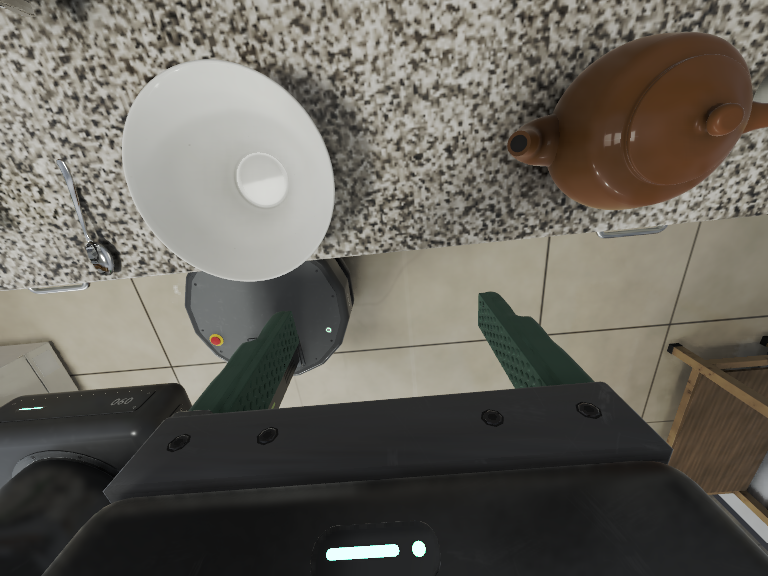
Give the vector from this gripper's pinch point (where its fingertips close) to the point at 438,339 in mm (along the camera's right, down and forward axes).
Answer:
(243, 215, 1181)

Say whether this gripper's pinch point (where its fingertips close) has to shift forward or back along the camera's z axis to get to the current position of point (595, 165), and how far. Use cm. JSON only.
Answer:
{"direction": "forward", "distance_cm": 8.7}

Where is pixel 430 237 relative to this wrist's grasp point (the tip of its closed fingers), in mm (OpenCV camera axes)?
(58, -80, 214)

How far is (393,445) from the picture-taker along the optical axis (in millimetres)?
62

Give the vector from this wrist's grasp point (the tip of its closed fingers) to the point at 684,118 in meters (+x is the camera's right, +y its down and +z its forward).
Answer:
(0.212, -0.136, 0.049)

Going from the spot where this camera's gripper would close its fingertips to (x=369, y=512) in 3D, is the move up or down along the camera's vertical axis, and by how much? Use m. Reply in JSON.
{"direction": "down", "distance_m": 0.021}

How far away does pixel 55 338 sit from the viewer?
1352 mm

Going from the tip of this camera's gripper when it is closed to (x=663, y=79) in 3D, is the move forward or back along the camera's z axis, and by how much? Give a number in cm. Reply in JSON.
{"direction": "forward", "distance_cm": 4.9}

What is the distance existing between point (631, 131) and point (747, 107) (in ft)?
0.255

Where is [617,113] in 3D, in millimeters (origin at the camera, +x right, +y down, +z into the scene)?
(178, -133, 229)

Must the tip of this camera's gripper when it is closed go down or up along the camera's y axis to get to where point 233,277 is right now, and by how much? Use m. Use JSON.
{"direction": "up", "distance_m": 0.027}

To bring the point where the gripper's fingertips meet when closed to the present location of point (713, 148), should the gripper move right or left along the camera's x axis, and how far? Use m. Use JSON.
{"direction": "right", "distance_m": 0.242}

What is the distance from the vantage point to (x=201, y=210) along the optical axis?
0.322 meters

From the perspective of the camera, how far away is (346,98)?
0.320m

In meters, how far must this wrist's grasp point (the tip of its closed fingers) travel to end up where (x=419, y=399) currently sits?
0.091

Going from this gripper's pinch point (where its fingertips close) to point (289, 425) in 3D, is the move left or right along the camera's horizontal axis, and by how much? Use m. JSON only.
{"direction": "left", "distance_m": 0.023}

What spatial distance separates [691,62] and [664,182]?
0.079 metres

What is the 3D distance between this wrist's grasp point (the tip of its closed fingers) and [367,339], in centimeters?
120.5

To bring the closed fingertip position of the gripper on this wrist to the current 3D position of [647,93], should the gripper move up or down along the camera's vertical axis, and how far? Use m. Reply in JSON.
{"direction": "up", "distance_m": 0.156}
